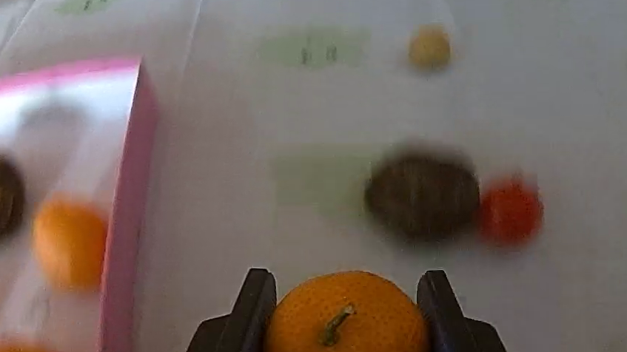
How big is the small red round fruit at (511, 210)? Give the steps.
True span ≈ 2.8 cm
Edges: (509, 247), (513, 176)
Span in the image = sqrt((513 - 509)^2 + (247 - 176)^2) = 71 px
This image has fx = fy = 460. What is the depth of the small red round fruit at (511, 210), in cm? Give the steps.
Distance = focal length * true span / span in the image = 460 * 2.8 / 71 = 18.1 cm
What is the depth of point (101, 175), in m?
0.192
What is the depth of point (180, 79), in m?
0.242
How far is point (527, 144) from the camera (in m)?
0.216
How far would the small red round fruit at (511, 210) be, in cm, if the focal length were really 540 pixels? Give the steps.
Distance = focal length * true span / span in the image = 540 * 2.8 / 71 = 21.3 cm
